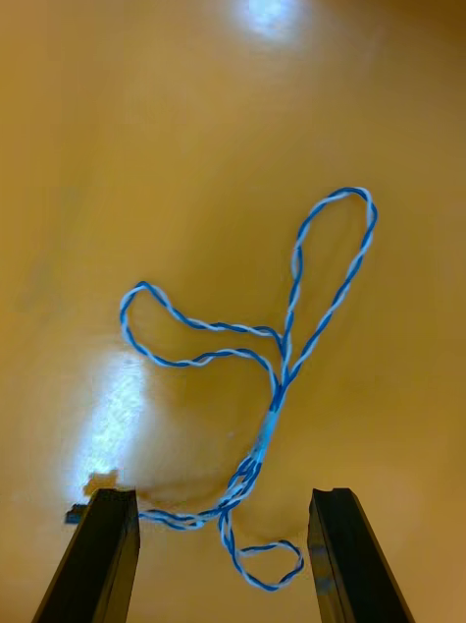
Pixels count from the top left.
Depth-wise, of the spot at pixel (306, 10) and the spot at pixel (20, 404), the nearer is the spot at pixel (306, 10).
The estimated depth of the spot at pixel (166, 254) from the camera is 12.5 cm.
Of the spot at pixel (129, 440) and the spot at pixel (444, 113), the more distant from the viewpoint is the spot at pixel (129, 440).
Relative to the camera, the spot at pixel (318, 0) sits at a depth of 11.0 cm.
